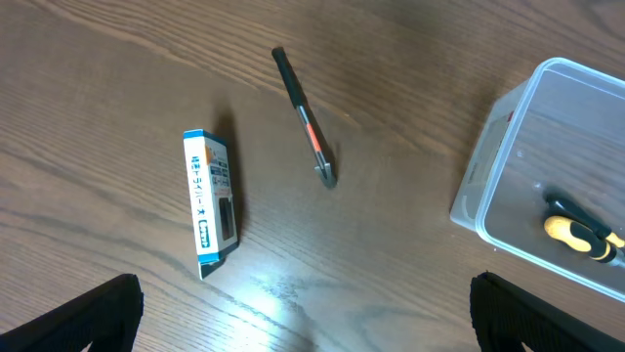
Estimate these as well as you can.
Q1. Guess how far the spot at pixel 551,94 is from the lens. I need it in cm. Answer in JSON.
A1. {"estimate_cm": 38.6}

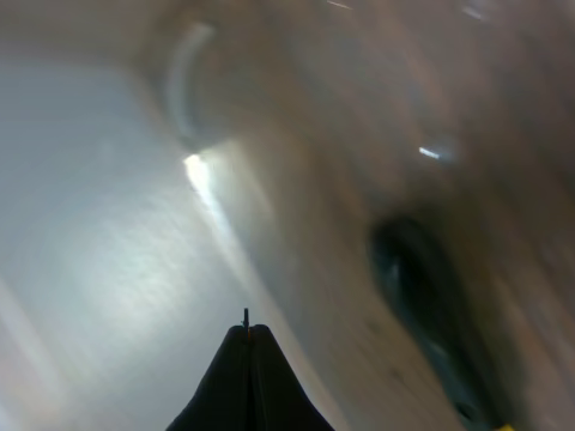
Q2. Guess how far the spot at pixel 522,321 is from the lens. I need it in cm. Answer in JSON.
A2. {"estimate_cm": 14.0}

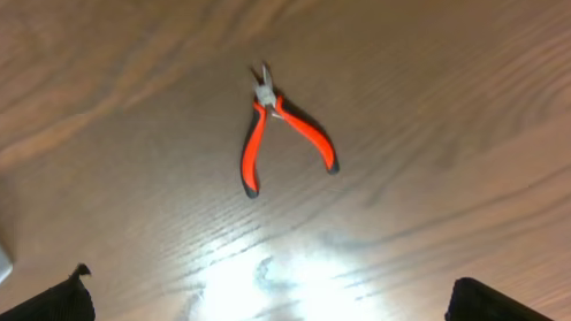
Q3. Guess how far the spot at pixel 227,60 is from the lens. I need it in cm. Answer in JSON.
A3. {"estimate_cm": 30.5}

